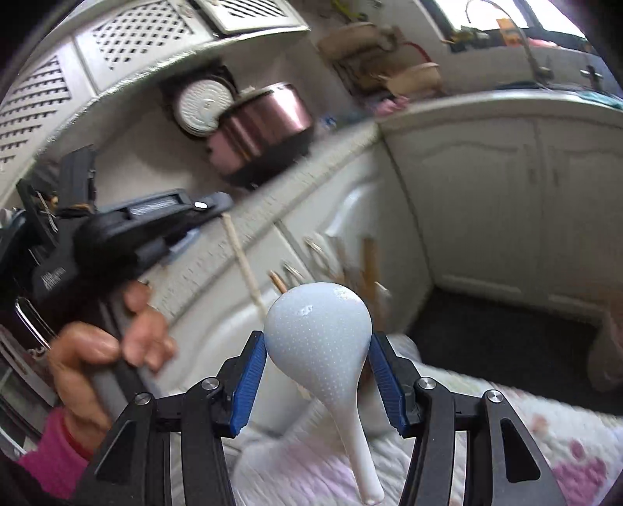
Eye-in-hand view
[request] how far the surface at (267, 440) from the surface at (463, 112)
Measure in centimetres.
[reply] Roughly 93.7 cm
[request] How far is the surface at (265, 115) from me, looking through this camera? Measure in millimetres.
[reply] Roughly 437 mm
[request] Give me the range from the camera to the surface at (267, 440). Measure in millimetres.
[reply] Roughly 509 mm
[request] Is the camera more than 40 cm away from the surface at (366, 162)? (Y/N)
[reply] Y
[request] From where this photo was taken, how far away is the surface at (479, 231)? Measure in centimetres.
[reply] Roughly 61.6 cm
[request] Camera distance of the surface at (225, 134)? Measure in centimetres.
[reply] Roughly 46.2 cm
